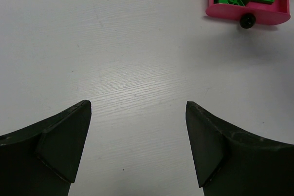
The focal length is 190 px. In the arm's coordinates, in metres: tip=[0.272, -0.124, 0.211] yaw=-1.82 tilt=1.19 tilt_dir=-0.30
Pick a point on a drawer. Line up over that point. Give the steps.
Drawer: at (265, 13)
Where the gripper would land: (126, 127)
Gap right in the picture ≈ 0.273 m
Gap up in the picture ≈ 0.225 m
Picture right, in the arm's axes = (cos(yaw), sin(yaw)) = (cos(-1.82), sin(-1.82)) = (-0.247, -0.969)
Picture up, in the arm's axes = (-sin(yaw), cos(yaw)) = (0.969, -0.247)
Move = gap right · picture right + gap up · picture up = 0.273 · (-0.247, -0.969) + 0.225 · (0.969, -0.247) = (0.151, -0.320) m
Goal = tip + move = (0.272, -0.124) + (0.151, -0.320) = (0.423, -0.444) m
Distance to move = √(0.151² + (-0.320)²) = 0.354 m
Lined up before moving (within 0.02 m)? 0.354 ≥ 0.02, so no
